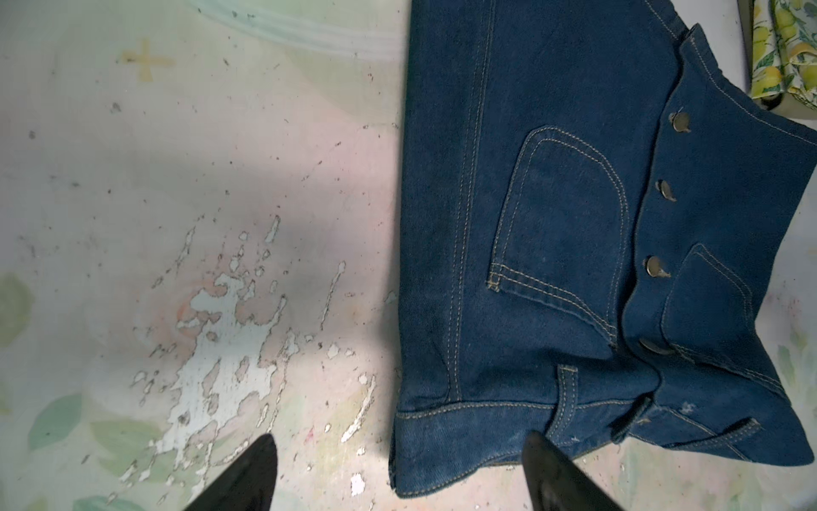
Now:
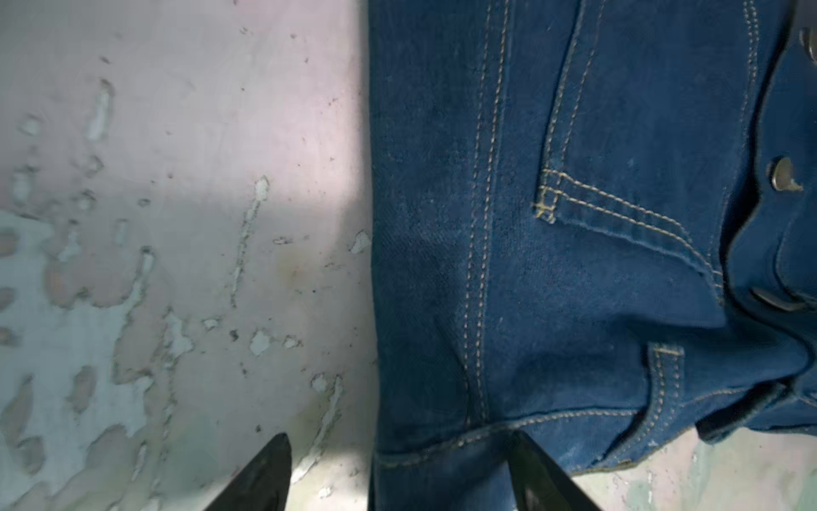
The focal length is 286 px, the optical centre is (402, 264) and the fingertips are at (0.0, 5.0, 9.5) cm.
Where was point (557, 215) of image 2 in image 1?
[500, 287]
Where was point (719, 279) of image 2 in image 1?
[614, 331]
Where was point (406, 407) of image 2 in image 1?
[415, 386]
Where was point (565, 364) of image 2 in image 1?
[507, 374]
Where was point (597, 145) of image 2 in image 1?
[522, 250]
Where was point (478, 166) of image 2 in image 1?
[456, 261]
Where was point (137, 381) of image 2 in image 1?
[268, 367]
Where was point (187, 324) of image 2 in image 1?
[297, 337]
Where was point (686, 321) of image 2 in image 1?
[585, 354]
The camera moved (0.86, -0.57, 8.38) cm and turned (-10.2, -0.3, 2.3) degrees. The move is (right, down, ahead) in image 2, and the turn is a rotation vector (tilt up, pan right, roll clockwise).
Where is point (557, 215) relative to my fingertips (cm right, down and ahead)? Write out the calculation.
In image 1: (500, 287)
Lens distortion: small
Without the rotation = (500, 287) rotated by (10.2, 0.3, -2.3) degrees = (502, 232)
Disparity in x = 502 - 557 = -55 px
Pixels from centre = 502 - 402 = 100 px
Depth = (focal length * move right - pixels from centre * move ahead) / disparity = (286 * 0.86 - 100 * 8.38) / (-55) = (245.96 - 838) / (-55) = -592.04 / (-55) = 10.8 cm
Right of the camera: about 5.8 cm
Down from the camera: about -1.7 cm
Offset = (right, down, depth) - fingertips = (5.8, -1.7, 10.8) - (0.0, 5.0, 9.5) = (5.8, -6.7, 1.3) cm
Would closing now pinch that exact spot? no
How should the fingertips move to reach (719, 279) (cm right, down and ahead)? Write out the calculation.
In image 1: (614, 331)
Lens distortion: small
Without the rotation = (614, 331) rotated by (10.2, 0.3, -2.3) degrees = (613, 271)
Disparity in x = 613 - 719 = -106 px
Pixels from centre = 613 - 402 = 211 px
Depth = (focal length * move right - pixels from centre * move ahead) / disparity = (286 * 0.86 - 211 * 8.38) / (-106) = (245.96 - 1768.18) / (-106) = -1522.22 / (-106) = 14.4 cm
Right of the camera = (x - centre x) * depth / focal length = (719 - 402) * 14.4 / 286 = 16.0 cm
Down from the camera = (y - centre y) * depth / focal length = (279 - 264) * 14.4 / 286 = 0.8 cm
Offset = (right, down, depth) - fingertips = (16.0, 0.8, 14.4) - (0.0, 5.0, 9.5) = (16.0, -4.2, 4.9) cm
Would closing now pinch that exact spot? no
